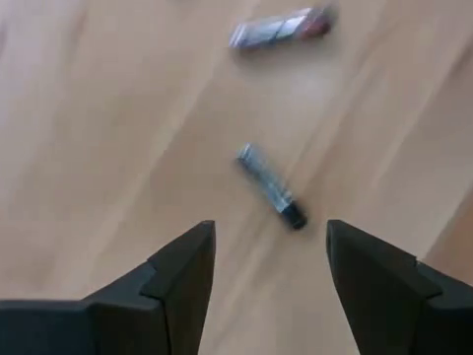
Input: Work out how far left or right the battery at (x=304, y=25) is from the claw.
Output: Just about 1.6cm to the right.
Input: Please report the distance between the lens and the battery at (x=304, y=25).
Output: 14.1cm, roughly.
Input: What vertical correction in the tool frame aligns the tool tip with the battery at (x=304, y=25)?
Output: Just 7.2cm up.
